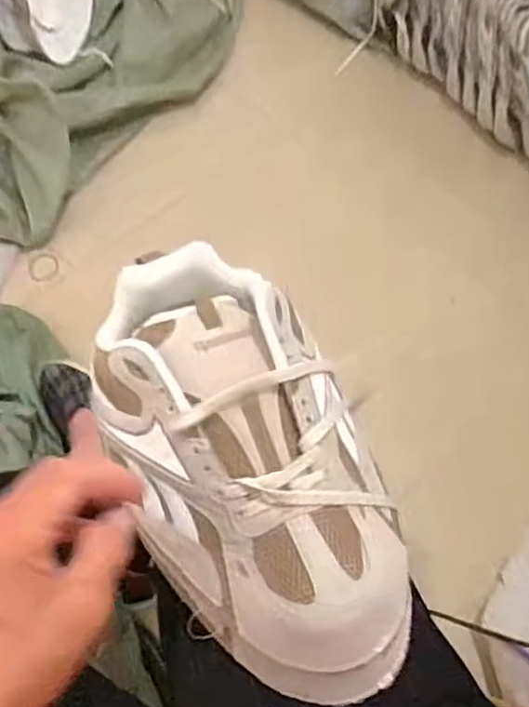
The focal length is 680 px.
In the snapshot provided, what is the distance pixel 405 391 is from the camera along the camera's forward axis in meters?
1.050

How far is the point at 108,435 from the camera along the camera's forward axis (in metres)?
0.435

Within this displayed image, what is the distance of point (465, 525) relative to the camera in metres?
0.898

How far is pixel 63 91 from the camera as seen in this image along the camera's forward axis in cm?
139.3

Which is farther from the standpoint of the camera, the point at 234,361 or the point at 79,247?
the point at 79,247

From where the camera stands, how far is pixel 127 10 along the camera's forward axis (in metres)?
1.398

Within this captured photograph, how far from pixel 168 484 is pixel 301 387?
3.97 inches

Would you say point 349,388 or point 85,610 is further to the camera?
point 349,388

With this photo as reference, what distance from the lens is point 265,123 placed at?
49.48 inches

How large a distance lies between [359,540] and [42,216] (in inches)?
35.97

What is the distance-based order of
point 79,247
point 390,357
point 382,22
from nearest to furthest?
1. point 390,357
2. point 79,247
3. point 382,22

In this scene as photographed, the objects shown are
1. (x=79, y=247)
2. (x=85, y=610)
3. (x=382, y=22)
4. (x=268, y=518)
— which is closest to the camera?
(x=85, y=610)

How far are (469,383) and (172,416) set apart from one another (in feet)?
2.340

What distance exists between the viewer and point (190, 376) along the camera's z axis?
403mm

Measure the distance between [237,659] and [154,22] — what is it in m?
1.291

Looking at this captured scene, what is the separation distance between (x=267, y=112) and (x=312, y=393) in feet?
3.140

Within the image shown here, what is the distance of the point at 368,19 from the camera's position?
1492mm

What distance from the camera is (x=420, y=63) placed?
4.751 ft

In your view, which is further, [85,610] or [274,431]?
[274,431]

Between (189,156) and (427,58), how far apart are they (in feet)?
1.740

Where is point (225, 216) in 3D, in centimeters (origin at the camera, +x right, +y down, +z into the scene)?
(-6.4, -21.0, 115.6)

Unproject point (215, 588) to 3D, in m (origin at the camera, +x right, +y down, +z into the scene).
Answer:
(-0.031, 0.146, 0.401)

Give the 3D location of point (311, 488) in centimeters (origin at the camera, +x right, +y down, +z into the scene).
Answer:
(2.8, 8.2, 39.6)
